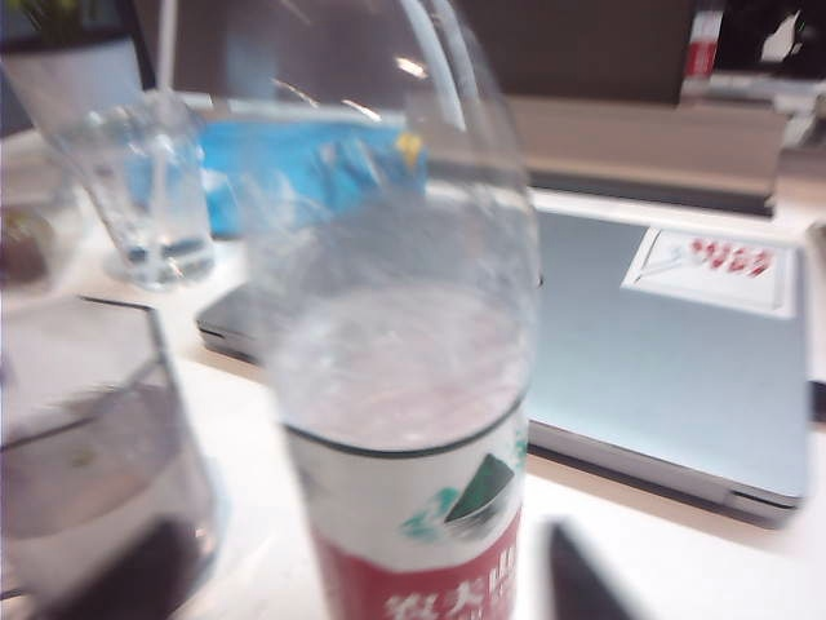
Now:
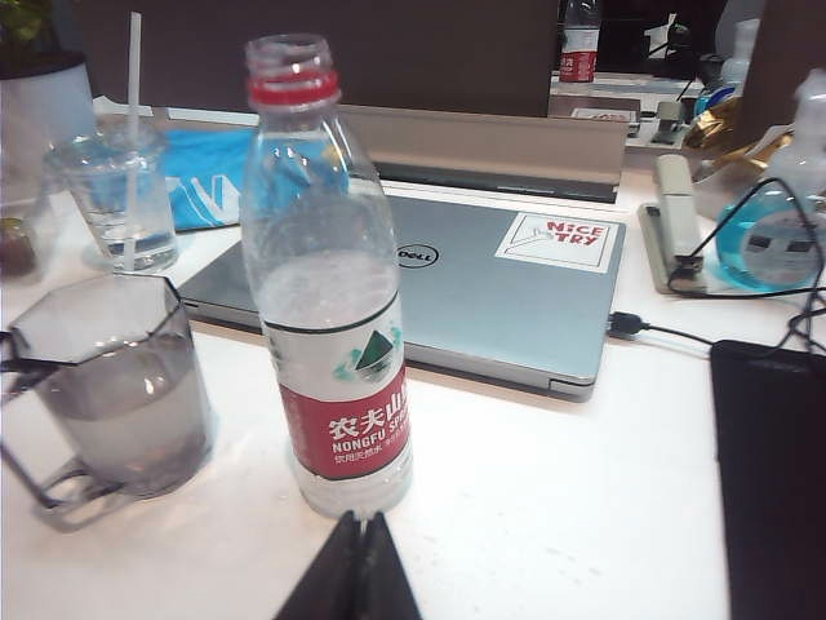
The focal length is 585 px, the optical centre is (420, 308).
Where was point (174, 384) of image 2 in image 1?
[148, 479]
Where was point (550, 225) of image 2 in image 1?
[696, 246]
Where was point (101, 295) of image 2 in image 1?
[62, 328]
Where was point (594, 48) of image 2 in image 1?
[715, 37]
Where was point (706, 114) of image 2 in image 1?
out of view
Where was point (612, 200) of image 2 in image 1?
[768, 214]
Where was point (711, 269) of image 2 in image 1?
out of view
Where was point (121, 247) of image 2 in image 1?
[143, 254]
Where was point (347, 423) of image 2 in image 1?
[421, 600]
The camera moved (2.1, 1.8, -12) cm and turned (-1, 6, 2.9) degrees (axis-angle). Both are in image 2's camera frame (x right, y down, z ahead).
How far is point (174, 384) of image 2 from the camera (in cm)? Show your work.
Match in image 1: (148, 479)
Lens distortion: small
With the camera's turn undone = (148, 479) rotated by (1, -6, -2.9) degrees = (81, 493)
Shift in y = 493 - 384 = 109 px
Pixels from centre = 493 - 308 = 185 px
Depth = (focal length * move down - pixels from centre * move ahead) / shift = (585 * 1.8 - 185 * (-12)) / 109 = (1053 - (-2220)) / 109 = 3273 / 109 = 30.0 cm
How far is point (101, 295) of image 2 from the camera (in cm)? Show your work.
Match in image 1: (62, 328)
Lens distortion: small
With the camera's turn undone = (62, 328) rotated by (1, -6, -2.9) degrees = (-27, 340)
Shift in x = -27 - 101 = -128 px
Pixels from centre = -27 - 420 = -447 px
Depth = (focal length * move right - pixels from centre * move ahead) / shift = (585 * 2.1 - (-447) * (-12)) / (-128) = (1228.5 - 5364) / (-128) = -4135.5 / (-128) = 32.3 cm
